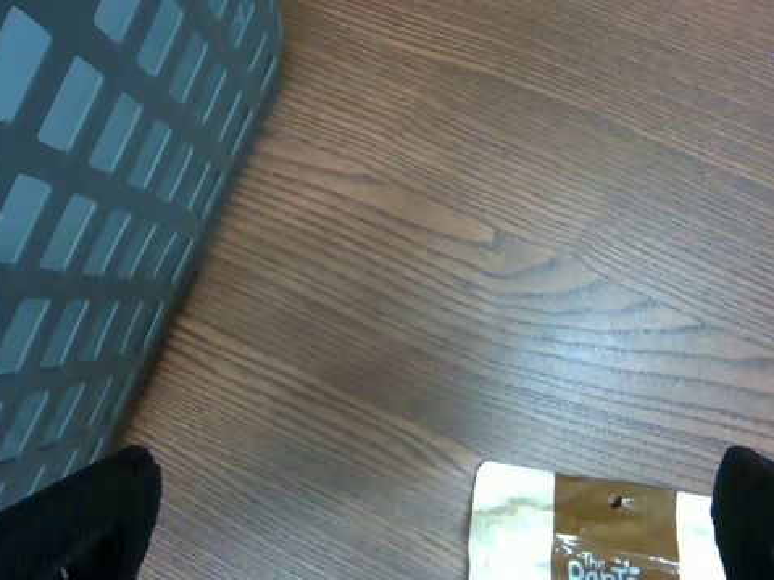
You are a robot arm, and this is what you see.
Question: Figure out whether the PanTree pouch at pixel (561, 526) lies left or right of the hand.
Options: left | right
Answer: right

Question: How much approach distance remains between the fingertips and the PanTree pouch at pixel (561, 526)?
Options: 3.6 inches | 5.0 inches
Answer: 5.0 inches

